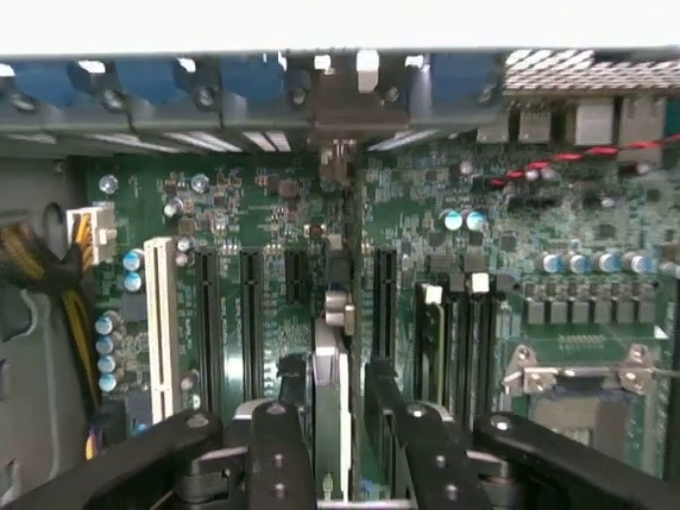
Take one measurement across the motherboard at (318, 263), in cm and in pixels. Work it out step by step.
Physical size: about 26.2 cm
Endpoints: (118, 247), (675, 293)
Apparent size = sqrt((675 - 118)^2 + (293 - 247)^2) = 559 px
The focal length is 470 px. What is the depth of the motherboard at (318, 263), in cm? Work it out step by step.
Distance from the camera = focal length * physical size / apparent size = 470 * 26.2 / 559 = 22.0 cm
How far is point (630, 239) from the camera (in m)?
0.216
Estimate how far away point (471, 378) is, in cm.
22.1
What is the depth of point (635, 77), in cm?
15.1
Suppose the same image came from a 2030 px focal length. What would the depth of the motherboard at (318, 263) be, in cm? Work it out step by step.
Distance from the camera = focal length * physical size / apparent size = 2030 * 26.2 / 559 = 95.1 cm
